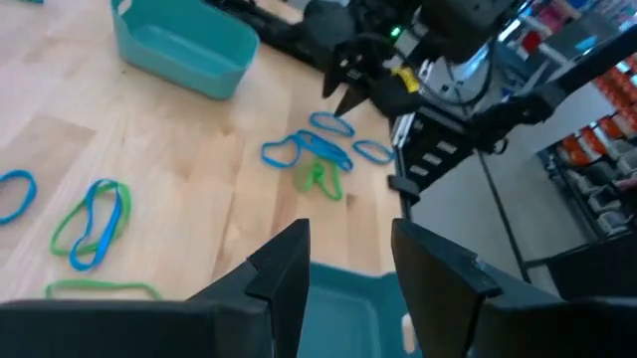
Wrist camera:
[request] Please identify which of pixel (x=483, y=224) and pixel (x=404, y=229) is nearest the camera.
[reply] pixel (x=404, y=229)
[request] For this image, determine the depth of pixel (x=92, y=338). Measure in centimeters. A rough figure will do.
[reply] 4
[request] Is pixel (x=537, y=81) less than 350 centimeters out from the lens?
[reply] yes
[request] Find the distance between pixel (x=474, y=158) and the camera. Measure in centimeters. A rough figure will do.
[reply] 256
[request] Estimate how far from the lens pixel (x=140, y=55) is. Measure in centimeters. A rough figure will do.
[reply] 36
[request] Length of the straight line joining pixel (x=27, y=108) and pixel (x=483, y=224)? Measure in centimeters. A rough figure will do.
[reply] 226
[request] From the camera, how far is pixel (x=27, y=108)? Measure in centimeters. A rough figure will do.
[reply] 29
[request] Could you work out the distance between pixel (x=537, y=81) and pixel (x=404, y=229)? Measure in centimeters. A rough figure will do.
[reply] 318
